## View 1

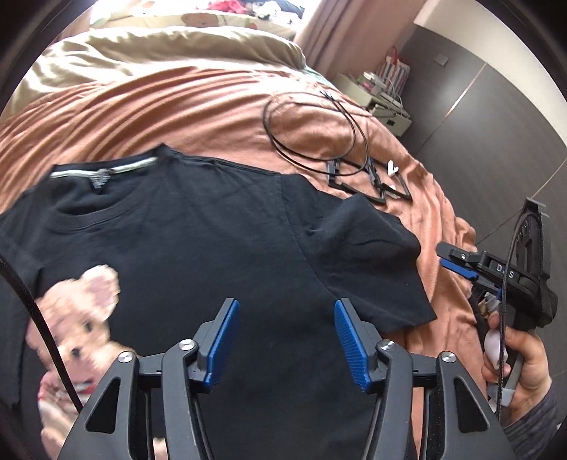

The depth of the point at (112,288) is 14.4 cm.
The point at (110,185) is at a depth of 18.6 cm.
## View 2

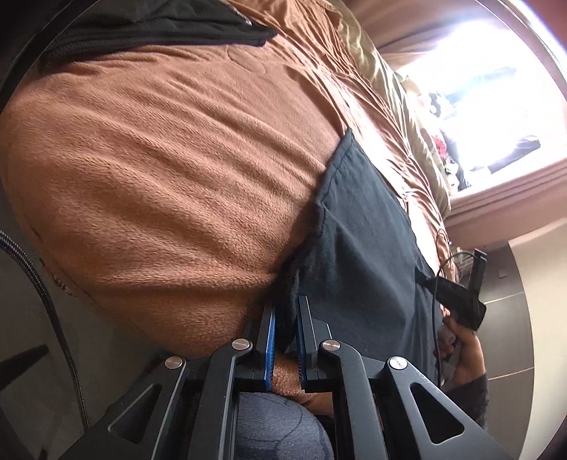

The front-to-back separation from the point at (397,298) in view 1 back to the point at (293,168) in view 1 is 7.7 cm.
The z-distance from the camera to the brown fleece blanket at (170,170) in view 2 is 9.5 cm.
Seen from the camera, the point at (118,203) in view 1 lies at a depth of 18.3 cm.
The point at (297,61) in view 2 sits 30.6 cm from the camera.
